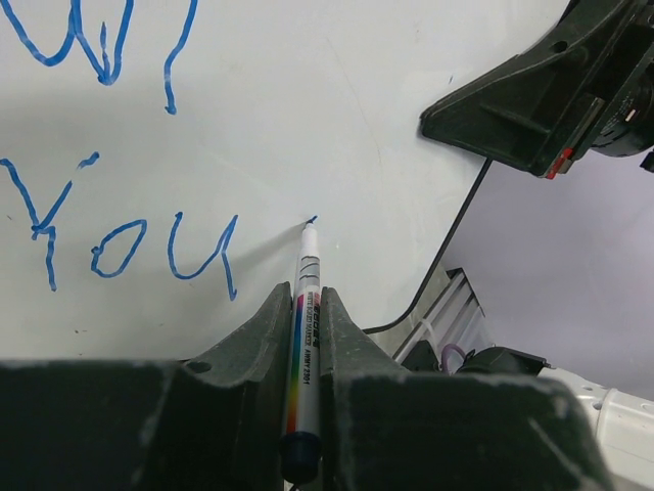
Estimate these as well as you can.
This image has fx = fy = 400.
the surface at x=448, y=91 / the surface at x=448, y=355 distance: 40.5 cm
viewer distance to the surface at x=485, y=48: 19.6 cm
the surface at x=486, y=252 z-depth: 62.2 cm
